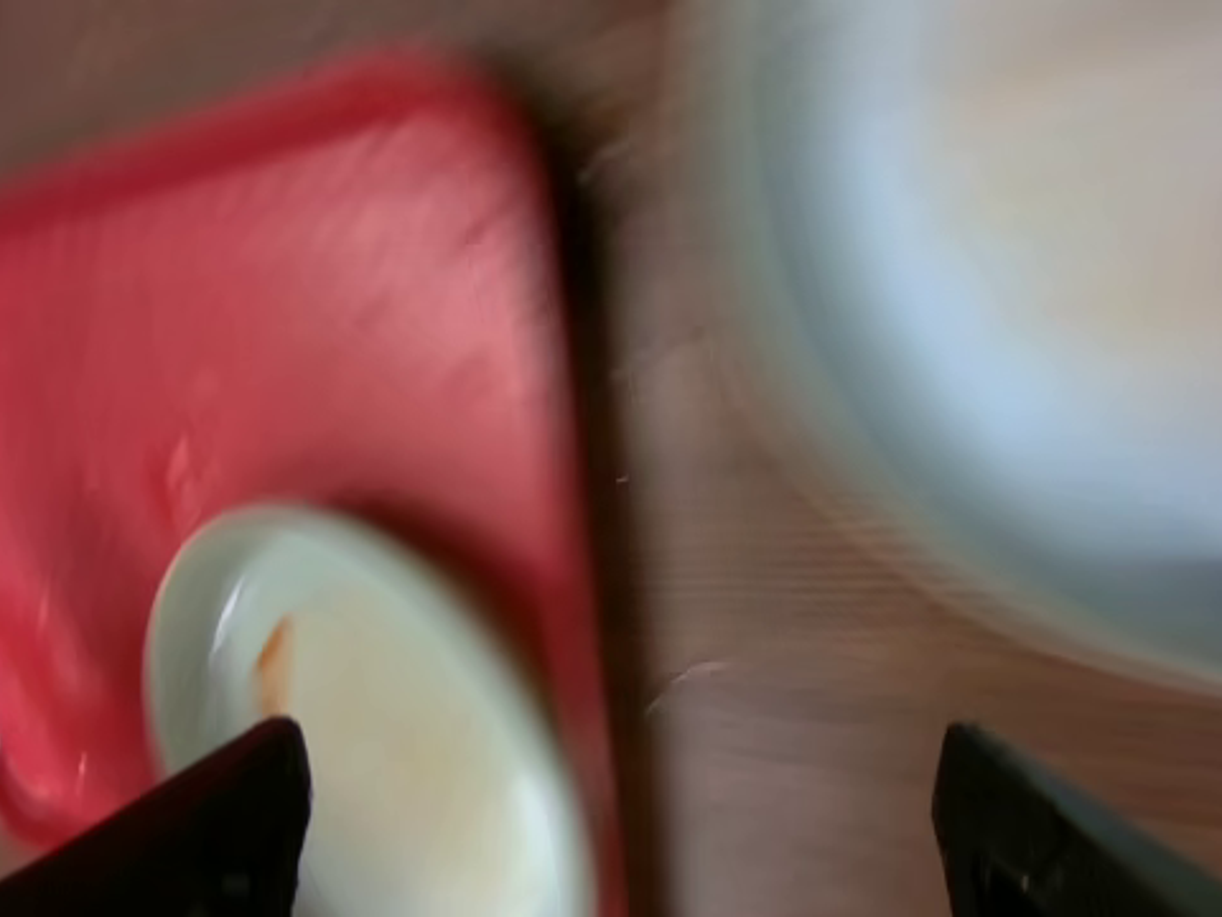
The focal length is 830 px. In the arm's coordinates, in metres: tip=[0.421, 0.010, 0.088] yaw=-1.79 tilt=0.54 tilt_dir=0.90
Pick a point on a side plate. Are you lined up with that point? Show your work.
Side plate: pixel (1088, 306)
Spot straight below the gripper: (835, 540)
Error right in the image ≈ 0.043 m
Error up in the image ≈ 0.051 m
Image right, in the arm's axes = (cos(yaw), sin(yaw)) = (cos(-1.79), sin(-1.79)) = (-0.217, -0.976)
Image up, in the arm's axes = (-sin(yaw), cos(yaw)) = (0.976, -0.217)
Move = error right × image right + error up × image up = 0.043 × (-0.217, -0.976) + 0.051 × (0.976, -0.217) = (0.040, -0.053) m
Target = tip + move = (0.421, 0.010) + (0.040, -0.053) = (0.461, -0.043) m
Distance to move = √(0.040² + (-0.053)²) = 0.066 m
Lined up (within 0.02 m)? 0.066 ≥ 0.02, so no
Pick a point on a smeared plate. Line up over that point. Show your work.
Smeared plate: pixel (362, 714)
Spot straight below the gripper: (835, 540)
Error right in the image ≈ -0.145 m
Error up in the image ≈ -0.079 m
Image right, in the arm's axes = (cos(yaw), sin(yaw)) = (cos(-1.79), sin(-1.79)) = (-0.217, -0.976)
Image up, in the arm's axes = (-sin(yaw), cos(yaw)) = (0.976, -0.217)
Move = error right × image right + error up × image up = -0.145 × (-0.217, -0.976) + (-0.079) × (0.976, -0.217) = (-0.046, 0.159) m
Target = tip + move = (0.421, 0.010) + (-0.046, 0.159) = (0.375, 0.169) m
Distance to move = √((-0.046)² + 0.159²) = 0.166 m
Lined up before the move (within 0.02 m)? 0.166 ≥ 0.02, so no
